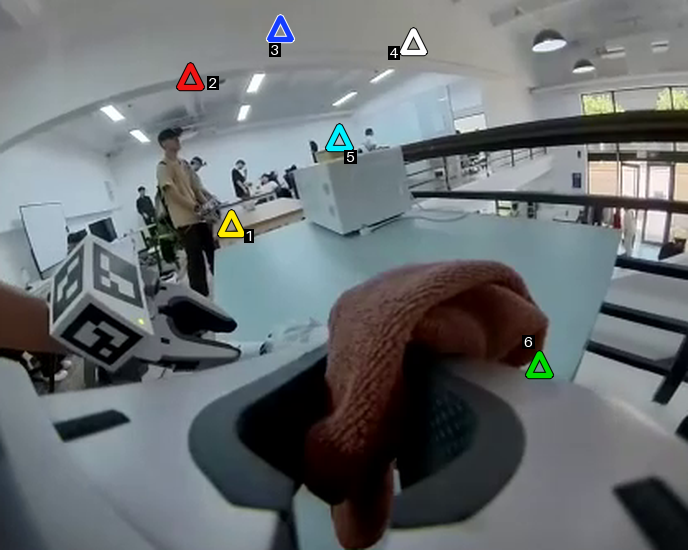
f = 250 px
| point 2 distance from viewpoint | 5.6 feet. |
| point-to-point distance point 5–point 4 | 9.2 feet. |
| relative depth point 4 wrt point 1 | 2.5 feet. |
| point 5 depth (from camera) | 16.8 feet. |
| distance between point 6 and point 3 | 10.9 feet. |
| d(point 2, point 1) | 5.2 feet. |
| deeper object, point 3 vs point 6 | Point 3. |
